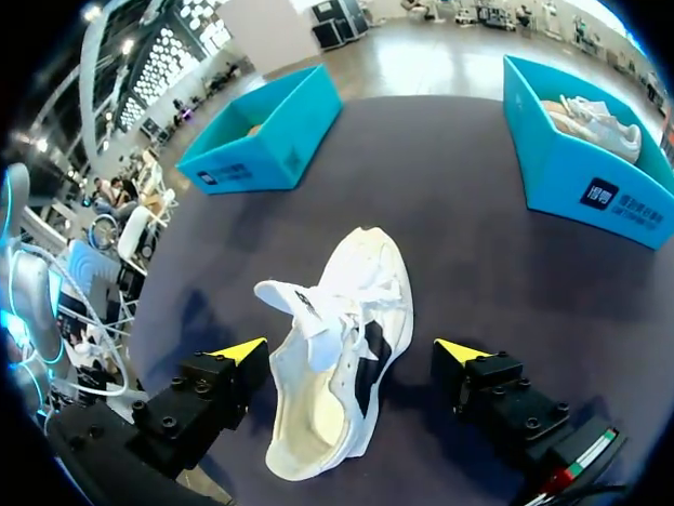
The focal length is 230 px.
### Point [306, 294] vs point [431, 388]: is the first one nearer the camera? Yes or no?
yes

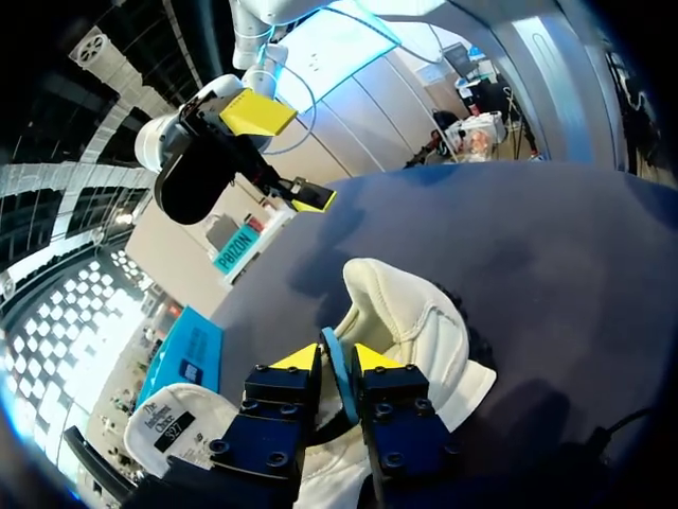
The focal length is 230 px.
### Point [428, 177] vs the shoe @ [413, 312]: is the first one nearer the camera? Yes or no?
no

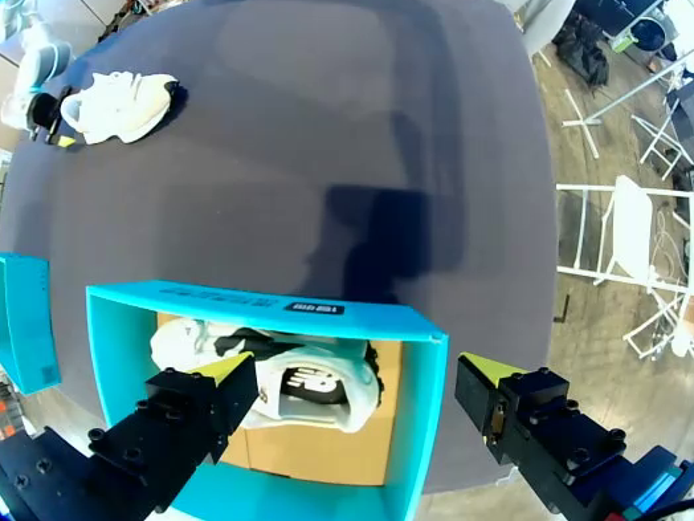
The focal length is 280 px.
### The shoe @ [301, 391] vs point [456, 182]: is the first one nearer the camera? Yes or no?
yes

